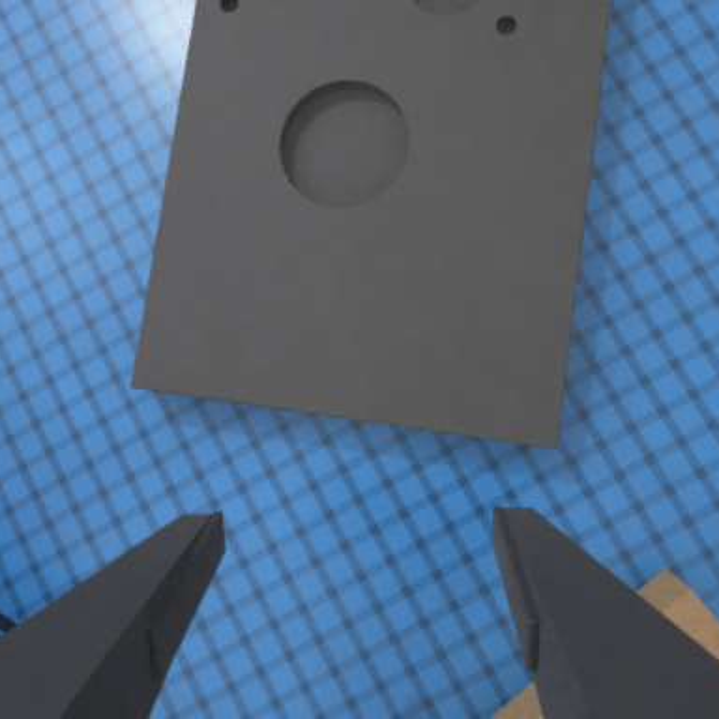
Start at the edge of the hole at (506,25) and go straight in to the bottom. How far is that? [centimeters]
0.4
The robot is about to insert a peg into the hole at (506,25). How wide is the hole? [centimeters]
0.7
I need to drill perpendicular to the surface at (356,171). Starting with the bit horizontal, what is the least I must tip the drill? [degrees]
90
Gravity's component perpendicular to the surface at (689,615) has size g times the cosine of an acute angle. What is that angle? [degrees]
18
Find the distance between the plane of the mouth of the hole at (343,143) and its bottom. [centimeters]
0.6
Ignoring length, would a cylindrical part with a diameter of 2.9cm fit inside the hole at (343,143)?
yes
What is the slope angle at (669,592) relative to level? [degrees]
89
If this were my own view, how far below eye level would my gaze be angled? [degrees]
79
